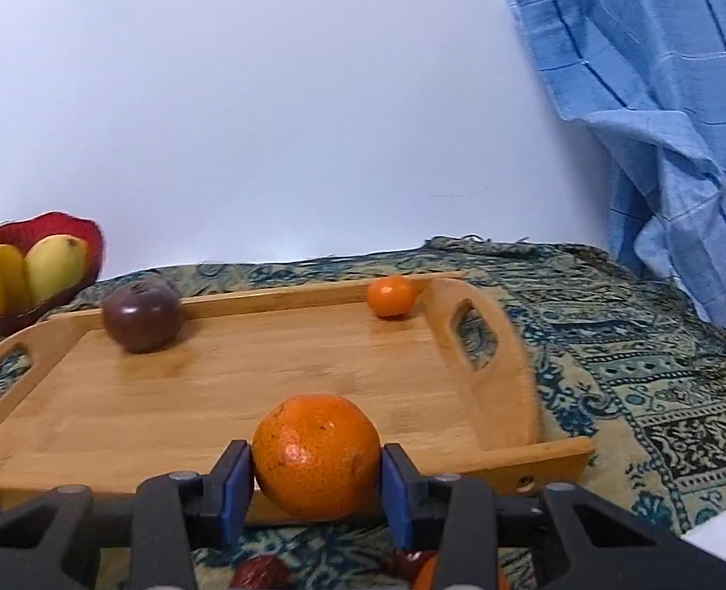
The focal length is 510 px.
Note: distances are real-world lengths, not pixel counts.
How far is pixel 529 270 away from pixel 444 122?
302 mm

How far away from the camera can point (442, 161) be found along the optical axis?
0.76 meters

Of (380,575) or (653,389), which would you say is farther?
(653,389)

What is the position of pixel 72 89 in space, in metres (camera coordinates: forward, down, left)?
(0.694, -0.346, 0.463)

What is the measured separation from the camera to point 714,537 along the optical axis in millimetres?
152

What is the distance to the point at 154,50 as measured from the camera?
2.251ft

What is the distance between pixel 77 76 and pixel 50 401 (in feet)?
2.05

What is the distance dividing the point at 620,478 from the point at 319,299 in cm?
28.5

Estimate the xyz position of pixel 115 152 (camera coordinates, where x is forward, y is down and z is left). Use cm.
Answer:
(73.1, -23.3, 38.8)

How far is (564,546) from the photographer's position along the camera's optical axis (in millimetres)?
67

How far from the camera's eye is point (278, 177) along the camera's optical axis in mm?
755

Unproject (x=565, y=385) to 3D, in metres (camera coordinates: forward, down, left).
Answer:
(0.297, 0.054, -0.126)

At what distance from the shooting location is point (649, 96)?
595 millimetres

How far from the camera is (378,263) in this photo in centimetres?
61.3

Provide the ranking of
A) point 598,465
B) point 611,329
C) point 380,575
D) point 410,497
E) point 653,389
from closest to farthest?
point 410,497
point 380,575
point 598,465
point 653,389
point 611,329

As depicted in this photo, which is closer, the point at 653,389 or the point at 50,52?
the point at 653,389

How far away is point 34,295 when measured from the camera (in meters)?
0.51

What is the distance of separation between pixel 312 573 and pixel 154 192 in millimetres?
703

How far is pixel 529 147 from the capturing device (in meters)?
0.75

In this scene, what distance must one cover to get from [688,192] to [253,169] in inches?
23.61

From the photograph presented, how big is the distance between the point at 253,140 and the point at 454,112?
0.996 feet

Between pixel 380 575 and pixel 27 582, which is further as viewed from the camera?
pixel 380 575

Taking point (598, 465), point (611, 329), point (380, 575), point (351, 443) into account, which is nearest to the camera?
point (351, 443)
